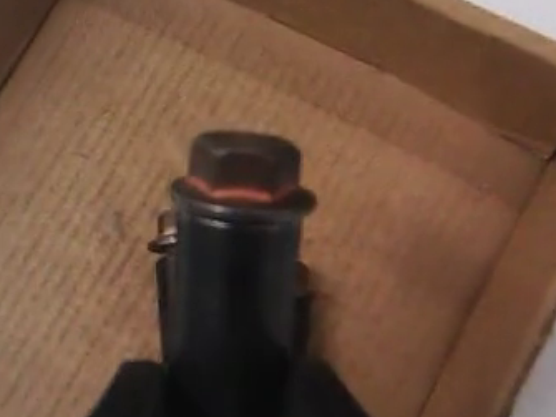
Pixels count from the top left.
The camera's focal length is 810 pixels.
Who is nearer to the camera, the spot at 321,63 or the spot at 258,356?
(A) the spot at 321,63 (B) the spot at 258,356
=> B
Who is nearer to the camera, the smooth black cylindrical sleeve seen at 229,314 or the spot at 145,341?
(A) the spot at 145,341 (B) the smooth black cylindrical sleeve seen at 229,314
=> B
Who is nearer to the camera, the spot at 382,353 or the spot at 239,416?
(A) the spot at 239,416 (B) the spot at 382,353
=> A
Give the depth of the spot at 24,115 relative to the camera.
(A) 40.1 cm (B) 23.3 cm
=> B
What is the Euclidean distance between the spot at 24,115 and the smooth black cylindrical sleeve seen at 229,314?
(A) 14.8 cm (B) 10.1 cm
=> A
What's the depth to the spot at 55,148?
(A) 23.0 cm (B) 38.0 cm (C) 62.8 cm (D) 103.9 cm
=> A
